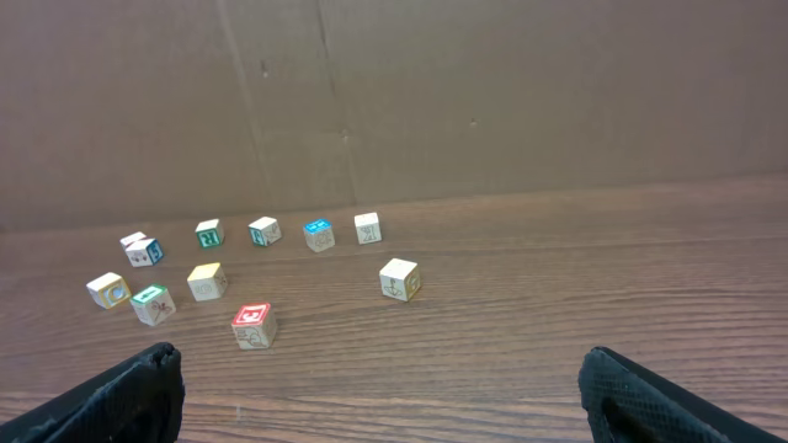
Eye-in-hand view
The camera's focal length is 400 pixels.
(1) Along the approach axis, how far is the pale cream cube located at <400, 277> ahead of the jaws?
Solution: about 26.6cm
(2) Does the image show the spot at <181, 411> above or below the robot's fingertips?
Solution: below
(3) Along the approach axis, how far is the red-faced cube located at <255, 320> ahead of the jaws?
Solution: about 22.4cm
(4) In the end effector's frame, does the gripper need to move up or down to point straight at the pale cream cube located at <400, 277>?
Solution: down
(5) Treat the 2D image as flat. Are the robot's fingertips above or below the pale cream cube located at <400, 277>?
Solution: below
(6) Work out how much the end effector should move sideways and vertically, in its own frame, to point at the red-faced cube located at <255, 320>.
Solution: 12.6cm to the left and 16.6cm down
